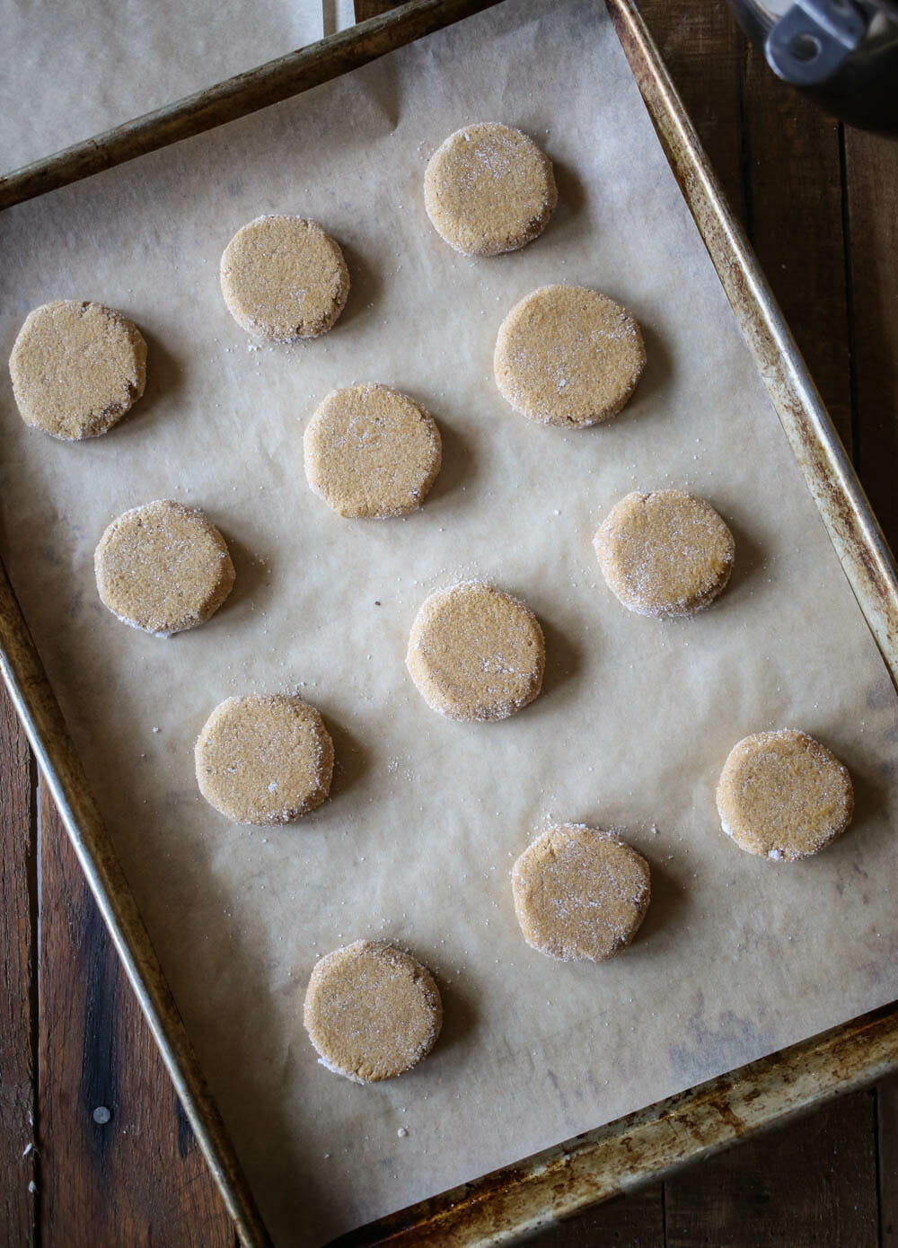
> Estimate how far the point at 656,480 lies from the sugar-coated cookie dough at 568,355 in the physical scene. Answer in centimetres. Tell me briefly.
Best guess: 6.0 centimeters.
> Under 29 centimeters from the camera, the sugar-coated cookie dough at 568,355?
nope
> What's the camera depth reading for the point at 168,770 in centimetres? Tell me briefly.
Close to 55.8 centimeters.
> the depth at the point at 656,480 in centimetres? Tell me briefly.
Looks like 57.2 centimeters.
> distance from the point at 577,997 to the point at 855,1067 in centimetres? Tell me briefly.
roughly 10.3 centimeters
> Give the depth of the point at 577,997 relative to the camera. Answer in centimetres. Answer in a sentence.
That's 55.1 centimeters.
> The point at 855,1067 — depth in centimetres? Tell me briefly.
Estimated at 53.3 centimeters.
